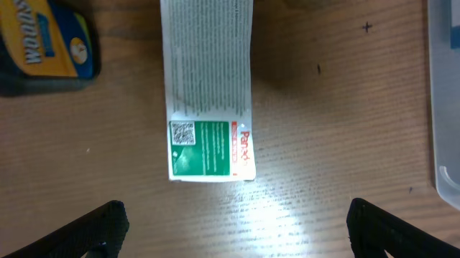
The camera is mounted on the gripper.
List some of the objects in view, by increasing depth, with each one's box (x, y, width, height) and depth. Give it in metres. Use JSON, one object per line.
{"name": "black and yellow bottle", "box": [0, 0, 100, 96], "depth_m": 0.106}
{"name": "clear plastic container", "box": [428, 0, 32, 210], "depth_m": 0.148}

